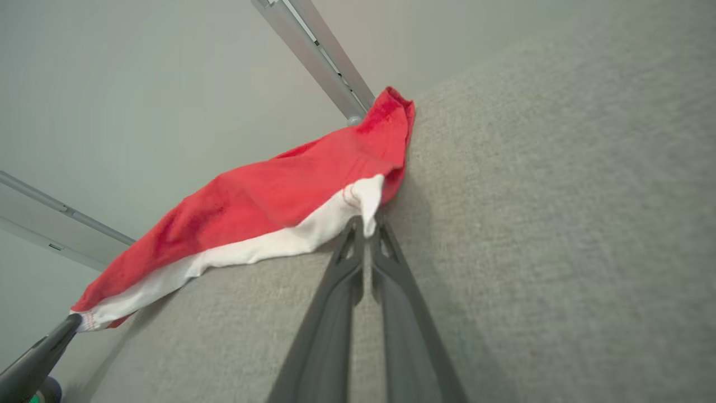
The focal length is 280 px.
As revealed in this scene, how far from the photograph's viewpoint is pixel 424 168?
0.452 feet

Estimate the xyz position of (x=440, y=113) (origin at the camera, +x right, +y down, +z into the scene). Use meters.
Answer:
(0.049, -0.052, 0.161)

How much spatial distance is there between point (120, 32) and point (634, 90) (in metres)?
0.663

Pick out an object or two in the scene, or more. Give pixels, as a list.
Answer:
- garment (269,207)

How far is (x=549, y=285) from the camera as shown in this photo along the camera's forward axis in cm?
7.9

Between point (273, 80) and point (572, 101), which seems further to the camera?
point (273, 80)

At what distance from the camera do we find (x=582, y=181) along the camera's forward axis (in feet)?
0.298

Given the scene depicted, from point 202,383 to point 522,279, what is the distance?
0.153 metres

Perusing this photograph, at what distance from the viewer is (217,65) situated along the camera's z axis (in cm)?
48.8

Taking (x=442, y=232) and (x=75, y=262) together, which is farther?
(x=75, y=262)

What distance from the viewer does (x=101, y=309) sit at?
211 millimetres

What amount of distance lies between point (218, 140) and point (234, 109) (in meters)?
0.097

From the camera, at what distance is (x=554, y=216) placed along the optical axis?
0.089 meters

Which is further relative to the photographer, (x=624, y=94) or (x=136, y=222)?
(x=136, y=222)

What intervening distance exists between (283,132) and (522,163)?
551 millimetres

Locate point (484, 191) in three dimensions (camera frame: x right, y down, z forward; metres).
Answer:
(0.051, -0.004, 0.110)

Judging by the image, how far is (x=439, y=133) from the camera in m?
0.149

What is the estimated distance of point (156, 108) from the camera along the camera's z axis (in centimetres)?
55.7
